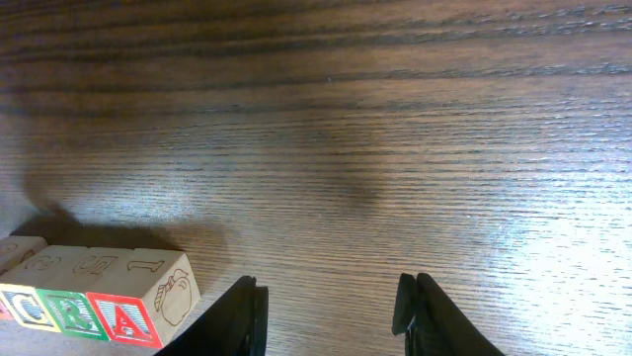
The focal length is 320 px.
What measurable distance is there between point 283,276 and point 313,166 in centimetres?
5.6

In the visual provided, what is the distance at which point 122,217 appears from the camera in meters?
0.153

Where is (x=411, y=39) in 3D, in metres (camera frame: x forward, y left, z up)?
(0.092, -0.028, 0.040)

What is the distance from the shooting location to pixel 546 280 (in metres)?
0.112

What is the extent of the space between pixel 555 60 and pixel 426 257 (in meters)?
0.075

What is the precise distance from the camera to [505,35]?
8.6 centimetres

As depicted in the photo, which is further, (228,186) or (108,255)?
(108,255)

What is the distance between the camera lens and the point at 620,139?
8.9 centimetres

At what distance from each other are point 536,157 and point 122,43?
0.144m

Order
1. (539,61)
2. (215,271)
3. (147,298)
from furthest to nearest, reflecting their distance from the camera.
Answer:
(215,271), (147,298), (539,61)

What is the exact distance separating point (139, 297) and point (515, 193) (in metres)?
0.144

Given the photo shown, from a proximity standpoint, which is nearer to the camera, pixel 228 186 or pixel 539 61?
pixel 539 61

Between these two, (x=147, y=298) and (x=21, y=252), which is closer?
(x=147, y=298)

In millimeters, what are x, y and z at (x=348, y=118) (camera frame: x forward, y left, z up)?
(106, -11, 19)

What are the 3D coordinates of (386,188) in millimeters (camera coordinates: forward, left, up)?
(113, -26, -4)

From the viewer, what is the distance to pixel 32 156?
151 mm

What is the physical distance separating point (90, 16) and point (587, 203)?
0.178 meters

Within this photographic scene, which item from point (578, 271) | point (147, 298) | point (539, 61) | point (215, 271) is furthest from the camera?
point (215, 271)

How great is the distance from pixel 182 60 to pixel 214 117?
0.072 feet

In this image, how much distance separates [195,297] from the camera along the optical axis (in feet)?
0.521

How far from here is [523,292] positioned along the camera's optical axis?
0.382 ft

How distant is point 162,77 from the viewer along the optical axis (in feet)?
0.383

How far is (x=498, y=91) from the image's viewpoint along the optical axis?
0.092m
